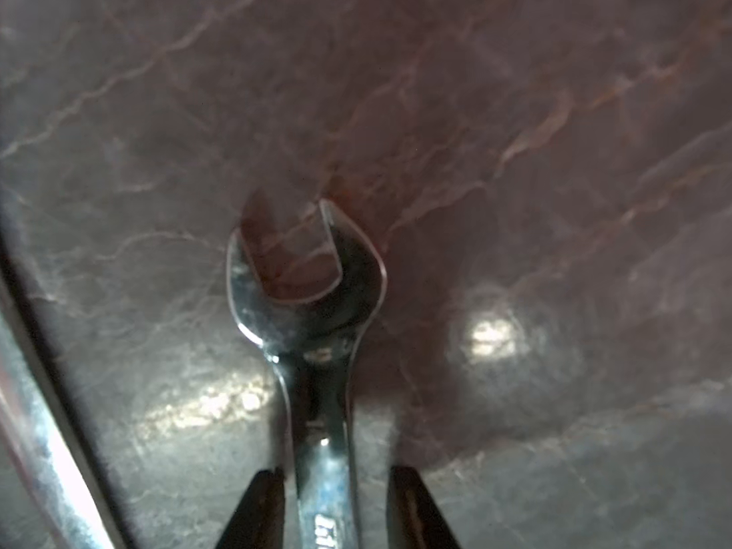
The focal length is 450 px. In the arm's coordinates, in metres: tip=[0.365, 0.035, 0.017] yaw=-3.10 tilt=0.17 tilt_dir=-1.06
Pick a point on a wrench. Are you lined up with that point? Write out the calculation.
Wrench: at (325, 377)
Where the gripper would land: (333, 482)
Error right in the picture ≈ -0.002 m
Error up in the picture ≈ 0.024 m
Picture right, in the arm's axes = (cos(yaw), sin(yaw)) = (cos(-3.10), sin(-3.10)) = (-0.999, -0.042)
Picture up, in the arm's axes = (-sin(yaw), cos(yaw)) = (0.042, -0.999)
Move = error right × picture right + error up × picture up = -0.002 × (-0.999, -0.042) + 0.024 × (0.042, -0.999) = (0.003, -0.024) m
Goal = tip + move = (0.365, 0.035) + (0.003, -0.024) = (0.368, 0.011) m
Distance to move = √(0.003² + (-0.024)²) = 0.024 m
Lined up (within 0.02 m)? 0.024 ≥ 0.02, so no
